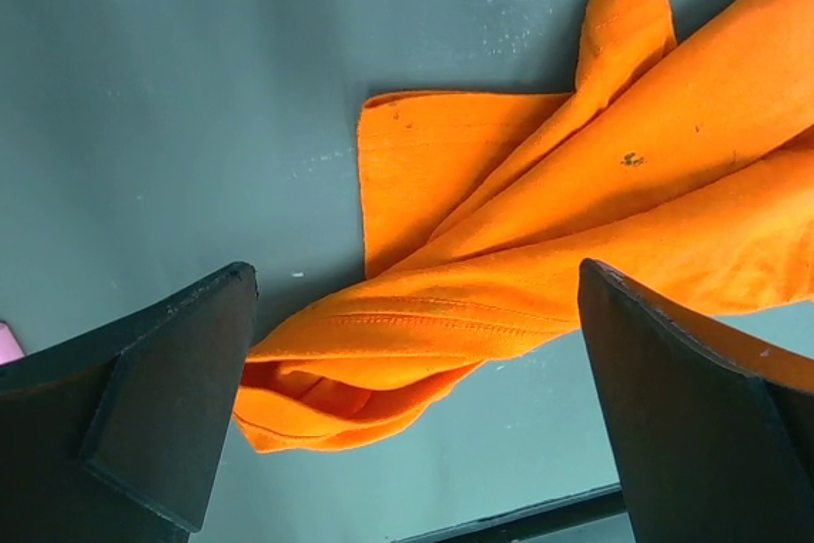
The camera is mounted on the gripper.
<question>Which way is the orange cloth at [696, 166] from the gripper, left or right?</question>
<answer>Right for the orange cloth at [696, 166].</answer>
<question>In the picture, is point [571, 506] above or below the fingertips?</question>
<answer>Point [571, 506] appears below the fingertips in the picture.</answer>
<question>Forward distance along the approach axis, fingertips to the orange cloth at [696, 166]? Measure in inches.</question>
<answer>About 2.4 inches.</answer>
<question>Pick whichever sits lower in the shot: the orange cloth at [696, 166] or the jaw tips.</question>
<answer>The jaw tips are lower in the shot.</answer>
